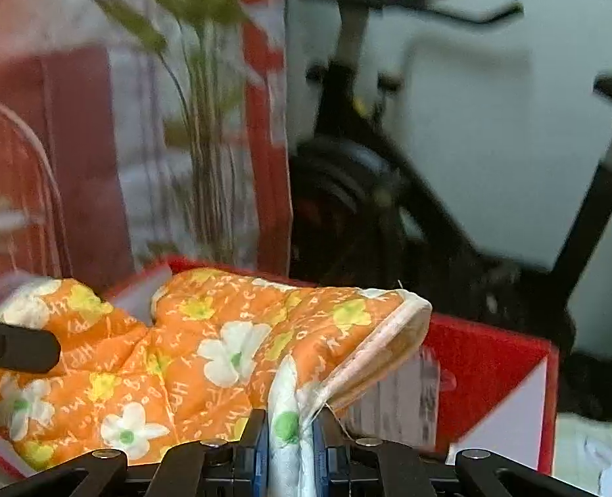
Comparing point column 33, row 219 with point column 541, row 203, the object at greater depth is point column 541, row 203.
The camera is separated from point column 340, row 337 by 6 inches.
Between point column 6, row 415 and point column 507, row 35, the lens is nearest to point column 6, row 415.
